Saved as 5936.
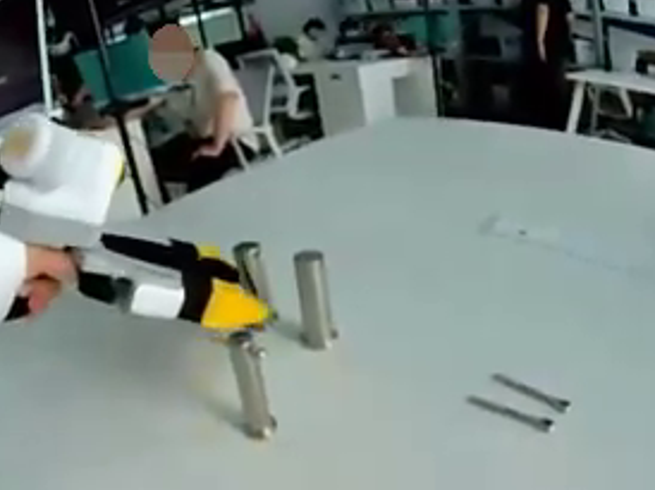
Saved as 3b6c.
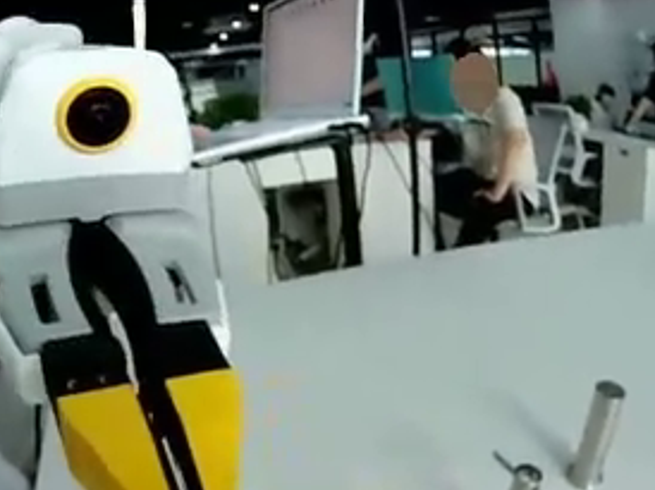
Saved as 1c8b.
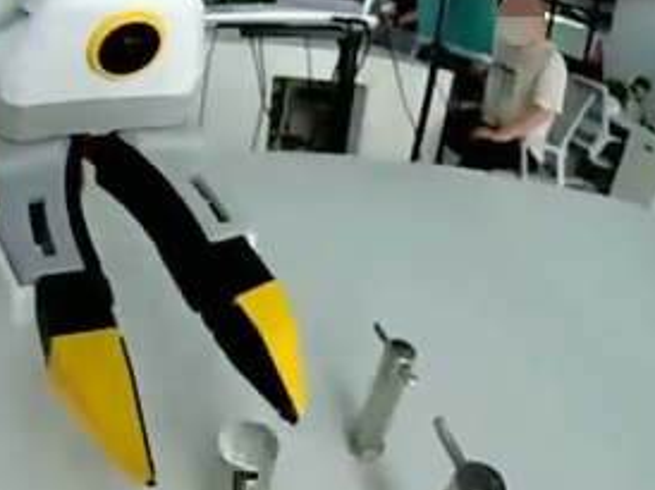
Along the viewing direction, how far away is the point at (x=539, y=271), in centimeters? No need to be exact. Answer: Around 46 cm.
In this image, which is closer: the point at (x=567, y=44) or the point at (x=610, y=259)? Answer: It looks like the point at (x=610, y=259) is nearer.
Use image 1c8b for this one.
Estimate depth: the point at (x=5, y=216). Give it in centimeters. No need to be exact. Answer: It's about 14 cm away.
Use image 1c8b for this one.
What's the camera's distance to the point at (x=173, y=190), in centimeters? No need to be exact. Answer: Its depth is about 19 cm.
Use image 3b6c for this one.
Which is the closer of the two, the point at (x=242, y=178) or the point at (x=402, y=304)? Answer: That would be the point at (x=402, y=304).
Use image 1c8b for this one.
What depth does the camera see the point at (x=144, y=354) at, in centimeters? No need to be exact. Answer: Close to 26 cm.
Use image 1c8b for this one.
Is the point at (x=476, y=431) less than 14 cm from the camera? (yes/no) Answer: No
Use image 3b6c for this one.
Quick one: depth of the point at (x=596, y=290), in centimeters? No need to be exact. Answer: 55 cm from the camera.
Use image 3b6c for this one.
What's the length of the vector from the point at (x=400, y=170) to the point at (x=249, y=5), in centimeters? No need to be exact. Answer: 367 cm
